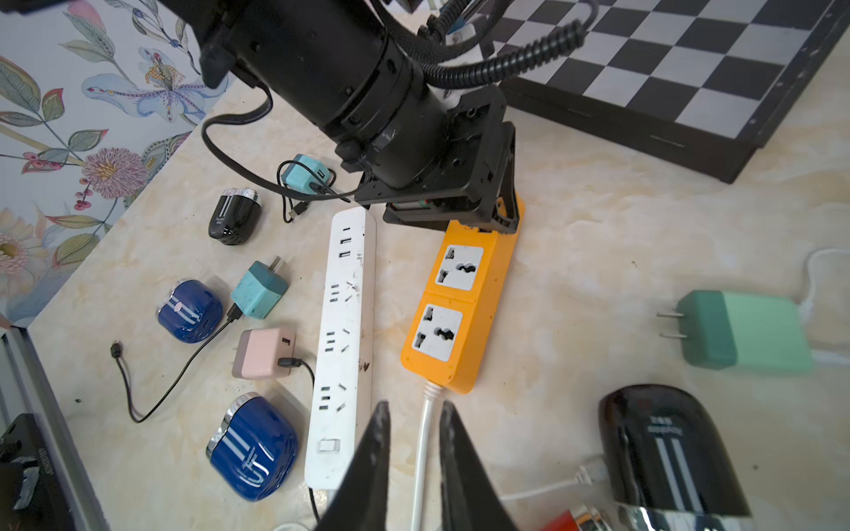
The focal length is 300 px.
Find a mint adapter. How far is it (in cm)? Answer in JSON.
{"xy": [740, 331], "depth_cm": 17.2}
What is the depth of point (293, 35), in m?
0.116
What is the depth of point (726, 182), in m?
0.230
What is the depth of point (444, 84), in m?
0.149
